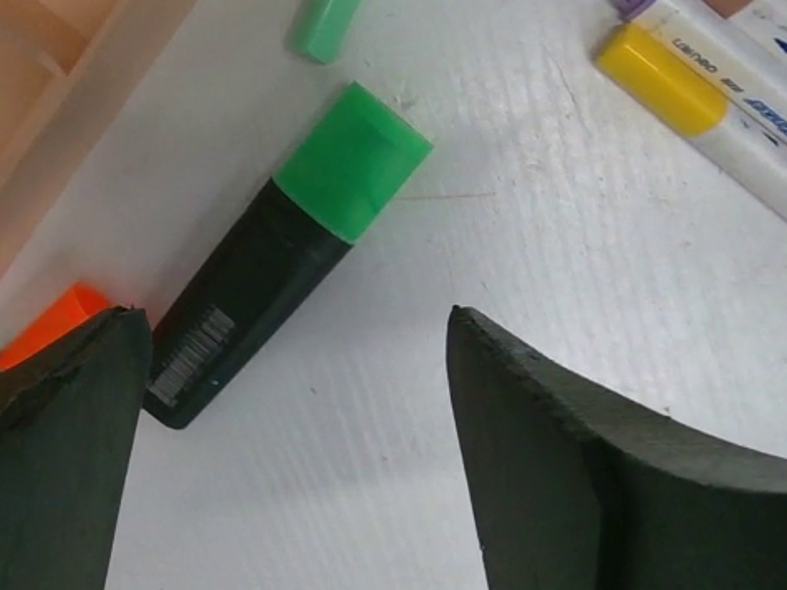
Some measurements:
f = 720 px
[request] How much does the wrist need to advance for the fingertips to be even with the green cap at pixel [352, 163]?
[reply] roughly 4.5 centimeters
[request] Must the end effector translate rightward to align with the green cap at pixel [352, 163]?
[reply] yes
